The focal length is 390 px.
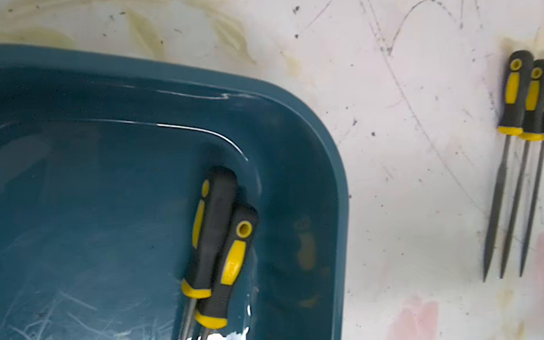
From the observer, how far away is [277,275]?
21.2 centimetres

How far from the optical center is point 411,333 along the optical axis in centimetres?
28.7

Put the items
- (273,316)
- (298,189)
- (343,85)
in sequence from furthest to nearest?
(343,85) → (273,316) → (298,189)

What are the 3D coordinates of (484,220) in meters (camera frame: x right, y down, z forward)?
(0.176, 0.039, 0.313)

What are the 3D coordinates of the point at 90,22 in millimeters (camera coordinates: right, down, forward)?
(-81, -62, 181)

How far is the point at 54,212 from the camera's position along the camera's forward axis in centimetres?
17.8

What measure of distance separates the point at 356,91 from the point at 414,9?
7.2 centimetres

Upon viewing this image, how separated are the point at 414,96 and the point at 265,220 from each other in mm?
137

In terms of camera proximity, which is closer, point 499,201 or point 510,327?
point 499,201

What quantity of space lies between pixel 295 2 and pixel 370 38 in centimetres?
5.6

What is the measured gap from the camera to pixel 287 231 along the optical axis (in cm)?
20.2

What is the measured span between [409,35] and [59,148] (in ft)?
0.72

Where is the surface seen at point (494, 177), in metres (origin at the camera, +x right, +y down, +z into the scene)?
(0.186, 0.006, 0.314)

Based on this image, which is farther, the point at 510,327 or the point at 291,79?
the point at 510,327

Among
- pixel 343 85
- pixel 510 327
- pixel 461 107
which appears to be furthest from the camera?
pixel 510 327

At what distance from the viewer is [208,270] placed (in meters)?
0.20

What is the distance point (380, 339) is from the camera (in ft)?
0.90

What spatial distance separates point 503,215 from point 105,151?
0.31 metres

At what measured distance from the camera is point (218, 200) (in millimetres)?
191

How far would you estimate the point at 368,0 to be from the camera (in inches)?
9.61

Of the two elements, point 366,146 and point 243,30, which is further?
point 366,146

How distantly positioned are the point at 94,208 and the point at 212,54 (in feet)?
0.30

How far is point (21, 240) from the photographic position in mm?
173
